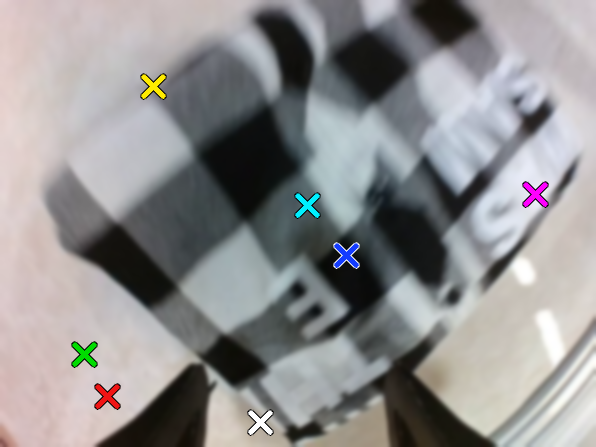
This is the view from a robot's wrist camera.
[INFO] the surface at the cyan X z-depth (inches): 6
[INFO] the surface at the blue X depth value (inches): 6
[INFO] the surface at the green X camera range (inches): 7
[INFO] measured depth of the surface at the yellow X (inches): 8
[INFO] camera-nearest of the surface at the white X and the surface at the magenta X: surface at the magenta X
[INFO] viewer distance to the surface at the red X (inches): 7
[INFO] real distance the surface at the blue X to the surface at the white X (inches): 5
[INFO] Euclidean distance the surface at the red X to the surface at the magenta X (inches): 13
